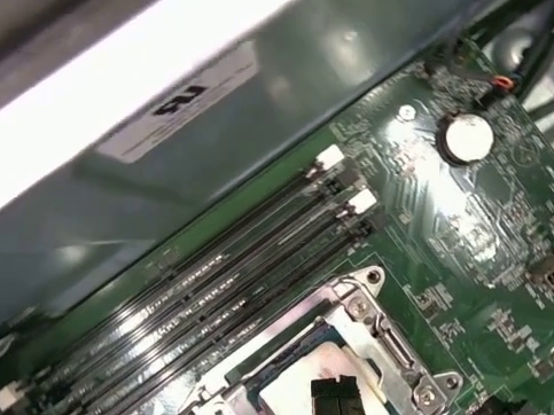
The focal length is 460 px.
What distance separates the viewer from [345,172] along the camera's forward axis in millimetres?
171

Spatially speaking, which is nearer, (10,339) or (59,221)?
(59,221)

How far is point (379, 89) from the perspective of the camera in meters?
0.19

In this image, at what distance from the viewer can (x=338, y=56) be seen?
0.389 feet

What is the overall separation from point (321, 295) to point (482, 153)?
8.8cm

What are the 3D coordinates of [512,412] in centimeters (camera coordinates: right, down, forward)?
(9.2, 8.0, 16.9)

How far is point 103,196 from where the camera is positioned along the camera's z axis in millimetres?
94

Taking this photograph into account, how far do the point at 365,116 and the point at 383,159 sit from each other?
2.0 centimetres

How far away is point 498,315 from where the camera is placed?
0.607 feet

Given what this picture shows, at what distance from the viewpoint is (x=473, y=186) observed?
188 millimetres

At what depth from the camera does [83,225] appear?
104 mm

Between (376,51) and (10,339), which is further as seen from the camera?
(10,339)

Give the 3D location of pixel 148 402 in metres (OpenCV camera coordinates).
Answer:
(-0.052, 0.079, 0.185)

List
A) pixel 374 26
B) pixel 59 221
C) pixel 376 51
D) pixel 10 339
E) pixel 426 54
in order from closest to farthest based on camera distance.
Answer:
pixel 59 221
pixel 374 26
pixel 376 51
pixel 10 339
pixel 426 54

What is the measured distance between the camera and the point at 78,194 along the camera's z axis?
8.4cm

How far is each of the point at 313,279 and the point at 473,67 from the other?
4.44 inches

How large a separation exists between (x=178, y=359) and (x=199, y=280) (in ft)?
0.11

